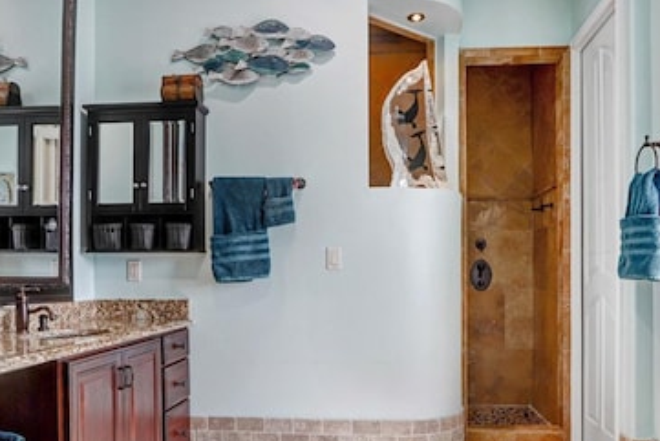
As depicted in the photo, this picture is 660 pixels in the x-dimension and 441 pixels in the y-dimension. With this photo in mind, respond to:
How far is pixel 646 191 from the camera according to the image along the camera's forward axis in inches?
91.6

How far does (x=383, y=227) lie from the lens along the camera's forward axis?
3.05 m

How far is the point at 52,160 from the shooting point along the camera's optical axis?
287 centimetres

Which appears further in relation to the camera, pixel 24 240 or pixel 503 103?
pixel 503 103

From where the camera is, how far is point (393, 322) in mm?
3006

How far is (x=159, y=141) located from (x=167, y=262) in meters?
0.68

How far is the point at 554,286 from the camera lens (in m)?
3.54

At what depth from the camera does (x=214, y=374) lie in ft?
10.1

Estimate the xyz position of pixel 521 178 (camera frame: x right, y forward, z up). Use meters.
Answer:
(1.48, 4.23, 0.31)

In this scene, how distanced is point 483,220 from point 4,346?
3.28 meters

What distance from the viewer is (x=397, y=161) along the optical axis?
10.3ft

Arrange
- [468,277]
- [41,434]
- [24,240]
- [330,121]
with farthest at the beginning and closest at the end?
[468,277] > [330,121] > [24,240] > [41,434]

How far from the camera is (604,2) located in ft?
9.72

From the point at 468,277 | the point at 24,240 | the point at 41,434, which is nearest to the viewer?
the point at 41,434

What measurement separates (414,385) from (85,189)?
2.13 m

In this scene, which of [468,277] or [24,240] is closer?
[24,240]

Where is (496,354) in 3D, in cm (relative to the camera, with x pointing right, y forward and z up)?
(131, 420, -105)

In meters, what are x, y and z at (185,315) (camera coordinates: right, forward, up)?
(-0.82, 3.14, -0.55)

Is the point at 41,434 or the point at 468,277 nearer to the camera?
the point at 41,434

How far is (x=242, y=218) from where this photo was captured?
3.02 m

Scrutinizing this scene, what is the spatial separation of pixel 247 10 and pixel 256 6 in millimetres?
56

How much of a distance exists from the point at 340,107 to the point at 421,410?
1.75m

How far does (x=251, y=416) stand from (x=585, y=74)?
2817 millimetres
